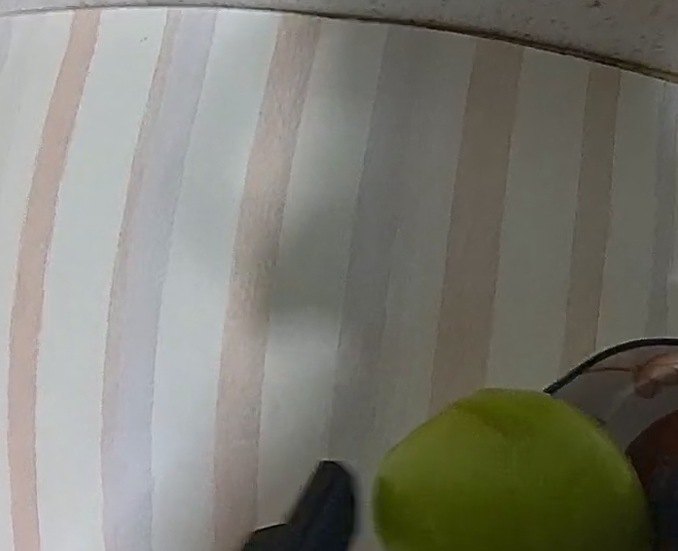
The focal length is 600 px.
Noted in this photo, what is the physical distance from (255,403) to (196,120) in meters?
0.086

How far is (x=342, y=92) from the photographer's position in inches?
6.92

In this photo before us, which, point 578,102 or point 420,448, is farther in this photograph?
point 578,102

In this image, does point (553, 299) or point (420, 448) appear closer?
point (420, 448)

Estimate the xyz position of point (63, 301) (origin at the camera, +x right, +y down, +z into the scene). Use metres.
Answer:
(-0.089, 0.007, 0.177)

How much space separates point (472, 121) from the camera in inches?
6.81

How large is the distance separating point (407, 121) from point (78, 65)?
0.115 m

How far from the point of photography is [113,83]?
0.181 m

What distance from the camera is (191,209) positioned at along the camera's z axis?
0.176 metres

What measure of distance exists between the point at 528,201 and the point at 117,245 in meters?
0.126

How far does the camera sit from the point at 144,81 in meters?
0.180

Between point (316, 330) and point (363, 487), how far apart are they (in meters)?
0.047

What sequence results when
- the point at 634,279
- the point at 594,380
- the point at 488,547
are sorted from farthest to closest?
the point at 634,279 > the point at 594,380 > the point at 488,547

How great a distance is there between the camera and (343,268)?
0.565 feet

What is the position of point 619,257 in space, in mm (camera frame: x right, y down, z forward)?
(85, -6, 168)

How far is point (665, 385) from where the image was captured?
0.146 meters

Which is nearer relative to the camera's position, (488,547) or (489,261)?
(488,547)

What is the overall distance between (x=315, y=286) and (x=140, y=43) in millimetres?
101

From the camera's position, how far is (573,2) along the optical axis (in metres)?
0.147

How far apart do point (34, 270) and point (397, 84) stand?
0.424 ft

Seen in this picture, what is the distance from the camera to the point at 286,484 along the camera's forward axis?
16.9cm

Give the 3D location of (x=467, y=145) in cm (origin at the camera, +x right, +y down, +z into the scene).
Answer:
(3.7, -3.9, 17.3)

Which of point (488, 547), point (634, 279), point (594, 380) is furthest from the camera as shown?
point (634, 279)
